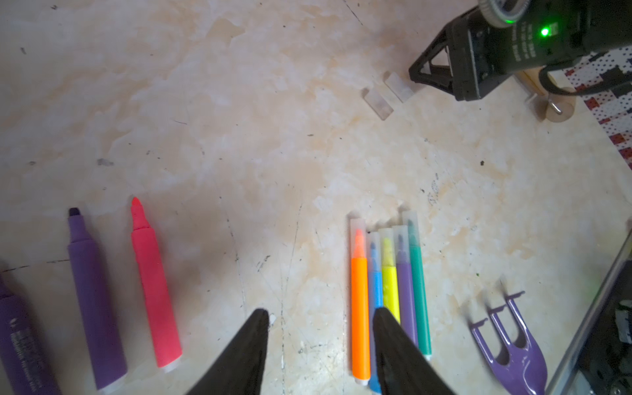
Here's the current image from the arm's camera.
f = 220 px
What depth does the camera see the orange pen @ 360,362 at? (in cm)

18.8 cm

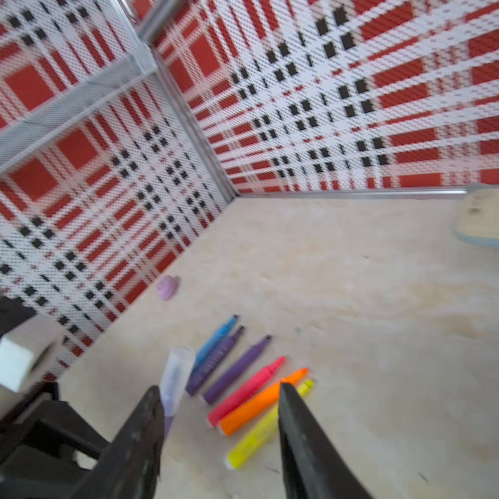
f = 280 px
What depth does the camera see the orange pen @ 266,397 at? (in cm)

33.2 cm

